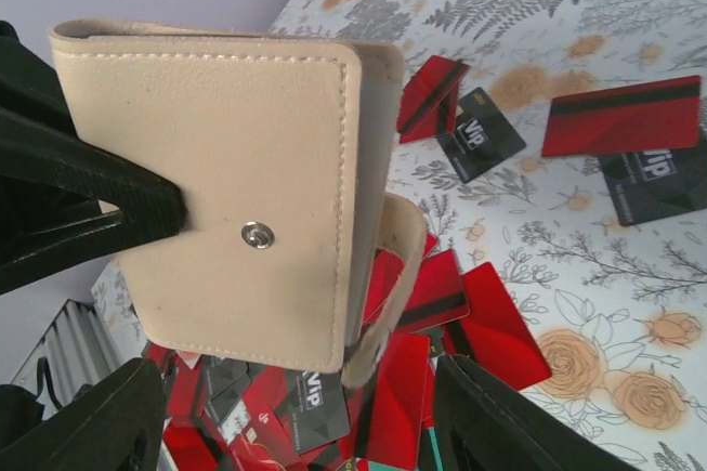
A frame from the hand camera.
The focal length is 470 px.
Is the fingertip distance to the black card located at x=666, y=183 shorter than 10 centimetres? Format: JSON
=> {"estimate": false}
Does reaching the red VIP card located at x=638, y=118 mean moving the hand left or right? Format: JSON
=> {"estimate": "right"}
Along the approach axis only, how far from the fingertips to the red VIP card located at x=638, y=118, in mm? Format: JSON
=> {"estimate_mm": 232}
